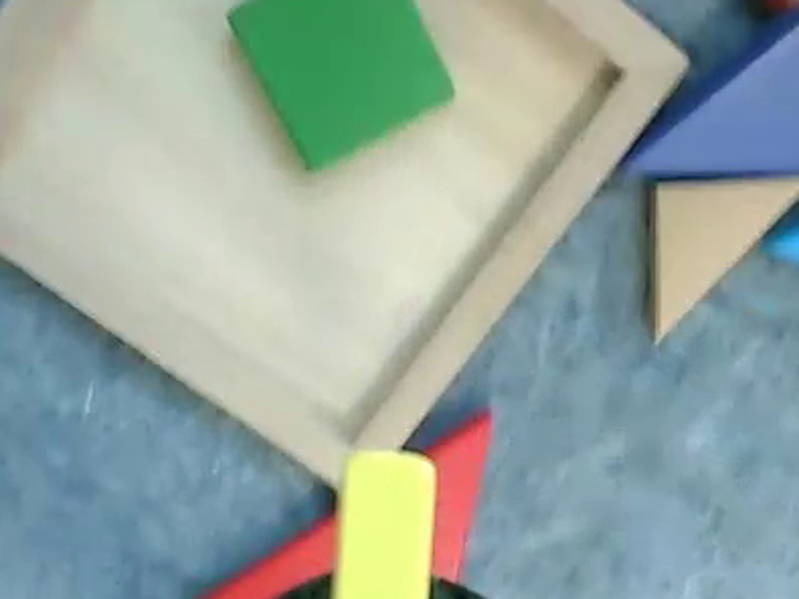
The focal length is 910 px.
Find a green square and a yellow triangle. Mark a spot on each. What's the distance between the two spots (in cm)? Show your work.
Green square: at (334, 43), depth ≈ 18.6 cm
Yellow triangle: at (708, 221), depth ≈ 20.0 cm
Gap in the image plane ≈ 8.7 cm
Depth gap = 20.0 - 18.6 = 1.4 cm
Total distance = sqrt(gap in the image plane^2 + depth gap^2) = sqrt(8.7^2 + 1.4^2) = 8.8 cm
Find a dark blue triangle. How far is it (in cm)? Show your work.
Pixel: (789, 110)
Opposite edges: (772, 174), (774, 20)
Apparent span = sqrt((774 - 772)^2 + (174 - 20)^2) = 154 px
Real span ≈ 3.0 cm
Depth = focal length * real span / apparent span = 910 * 3.0 / 154 = 17.7 cm
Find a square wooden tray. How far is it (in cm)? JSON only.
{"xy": [106, 144], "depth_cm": 20.0}
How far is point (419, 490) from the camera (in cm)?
9.7
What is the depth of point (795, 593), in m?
0.233
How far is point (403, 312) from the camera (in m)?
0.210
